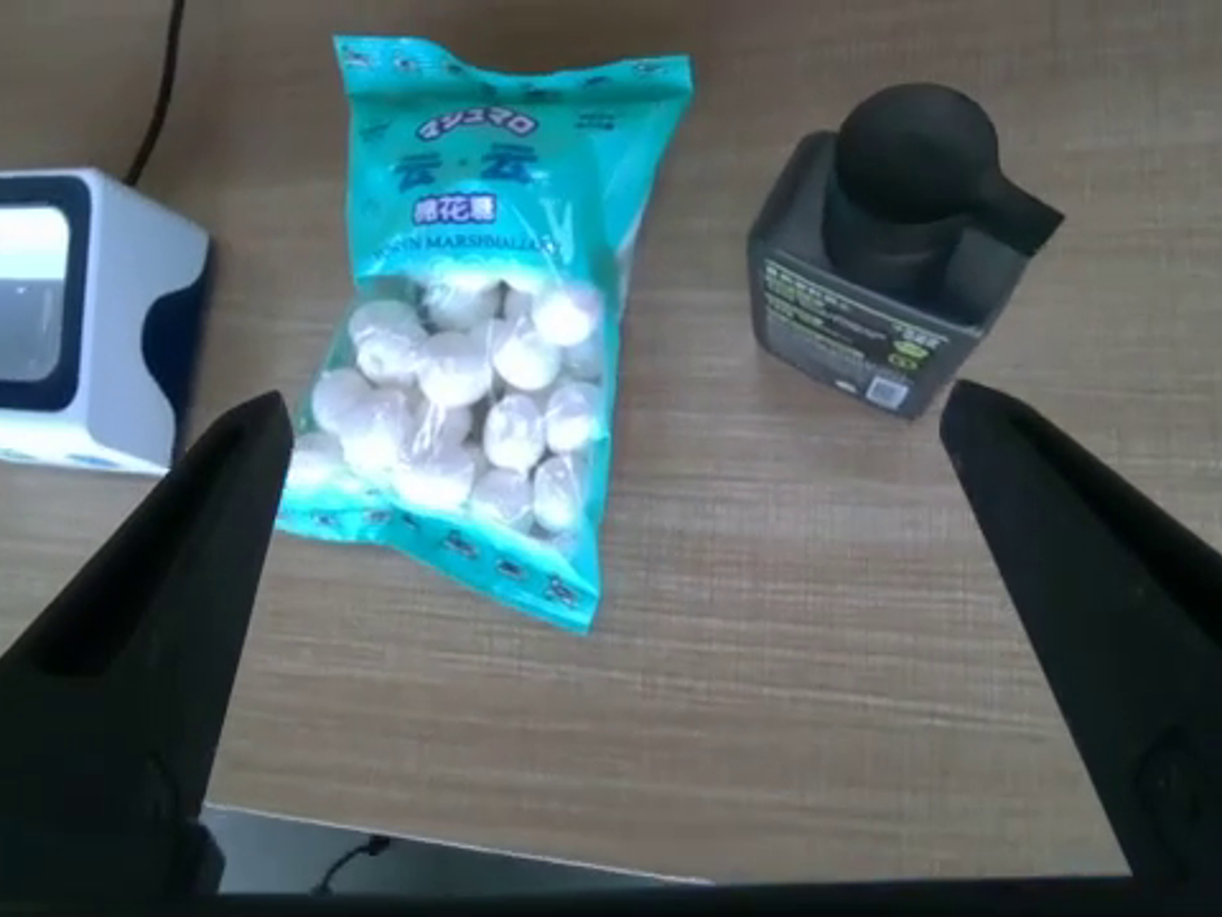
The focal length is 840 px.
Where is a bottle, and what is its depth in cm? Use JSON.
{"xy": [899, 233], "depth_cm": 17.0}
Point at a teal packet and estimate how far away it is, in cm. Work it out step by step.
Pixel: (505, 161)
Edge pixels: (452, 574), (513, 76)
Size in the image = √((513 - 452)² + (574 - 76)²) = 502 px
Real size ≈ 17.8 cm
Distance = focal length × real size / size in the image = 840 × 17.8 / 502 = 29.8 cm
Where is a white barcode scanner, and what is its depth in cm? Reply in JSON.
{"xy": [62, 266], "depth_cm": 31.2}
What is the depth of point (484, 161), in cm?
28.3
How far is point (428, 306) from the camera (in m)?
0.302
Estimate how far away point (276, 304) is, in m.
0.361
